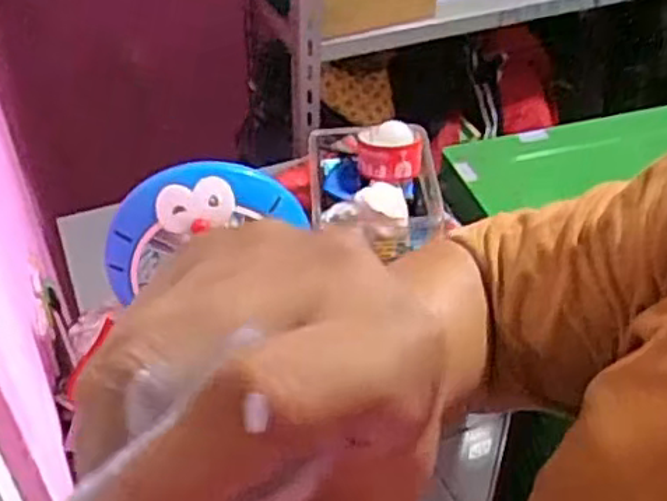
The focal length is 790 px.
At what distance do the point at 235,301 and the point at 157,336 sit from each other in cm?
1.7

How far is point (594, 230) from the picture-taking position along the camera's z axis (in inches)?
14.44

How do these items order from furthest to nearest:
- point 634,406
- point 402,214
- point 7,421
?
point 402,214
point 7,421
point 634,406

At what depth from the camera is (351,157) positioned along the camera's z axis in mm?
1106

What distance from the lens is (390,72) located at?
1551 mm

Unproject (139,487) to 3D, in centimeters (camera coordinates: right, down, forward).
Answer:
(-3.0, 3.7, 12.5)

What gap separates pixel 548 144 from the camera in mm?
1337

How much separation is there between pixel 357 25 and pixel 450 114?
0.931ft

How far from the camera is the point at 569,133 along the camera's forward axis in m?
1.351

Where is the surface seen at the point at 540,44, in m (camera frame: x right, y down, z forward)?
(0.426, -0.424, 1.629)

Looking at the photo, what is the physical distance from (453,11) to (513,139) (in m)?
0.336

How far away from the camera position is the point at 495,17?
152.1 centimetres

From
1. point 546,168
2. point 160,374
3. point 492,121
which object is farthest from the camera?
point 492,121

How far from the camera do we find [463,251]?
41.1cm

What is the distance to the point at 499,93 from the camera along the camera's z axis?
1.771m

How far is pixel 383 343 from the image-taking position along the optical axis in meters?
0.147

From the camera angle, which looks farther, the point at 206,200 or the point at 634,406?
the point at 206,200

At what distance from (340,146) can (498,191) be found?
349mm

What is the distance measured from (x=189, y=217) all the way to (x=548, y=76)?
3.663 feet

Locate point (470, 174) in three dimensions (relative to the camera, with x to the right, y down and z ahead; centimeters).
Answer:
(22.3, -12.4, 128.9)

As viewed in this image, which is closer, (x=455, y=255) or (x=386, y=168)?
(x=455, y=255)

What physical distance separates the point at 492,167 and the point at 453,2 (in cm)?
40.3
